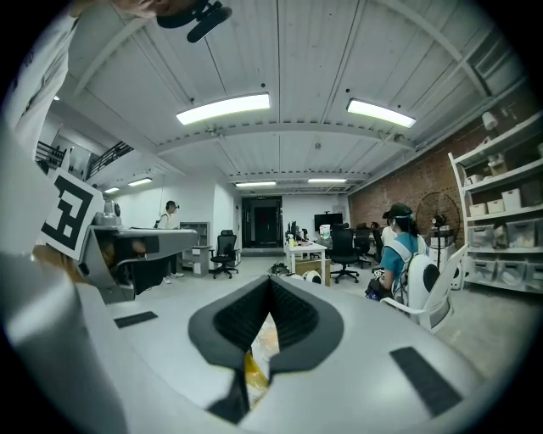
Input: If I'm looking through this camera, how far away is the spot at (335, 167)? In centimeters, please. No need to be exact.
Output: 344 centimeters
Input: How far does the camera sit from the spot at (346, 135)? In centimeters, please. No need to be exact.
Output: 184 centimeters
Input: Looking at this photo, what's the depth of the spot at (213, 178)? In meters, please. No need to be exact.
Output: 3.14 meters
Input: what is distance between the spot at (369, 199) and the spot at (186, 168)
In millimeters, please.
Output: 5689 millimeters
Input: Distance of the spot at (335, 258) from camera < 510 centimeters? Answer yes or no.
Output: Yes
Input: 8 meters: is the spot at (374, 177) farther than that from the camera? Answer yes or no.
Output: No
